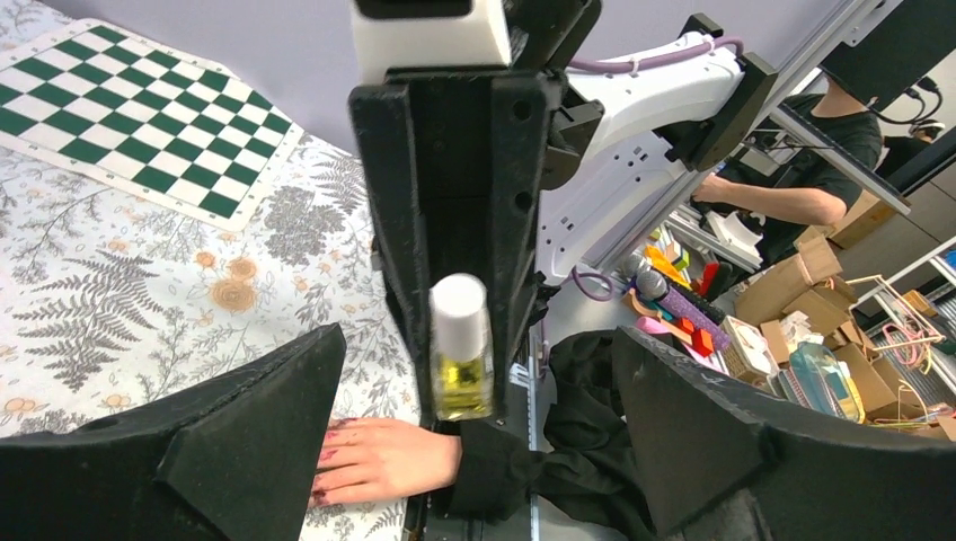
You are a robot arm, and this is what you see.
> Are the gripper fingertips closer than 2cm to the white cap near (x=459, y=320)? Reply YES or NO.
YES
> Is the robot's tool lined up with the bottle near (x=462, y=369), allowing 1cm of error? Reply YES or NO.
NO
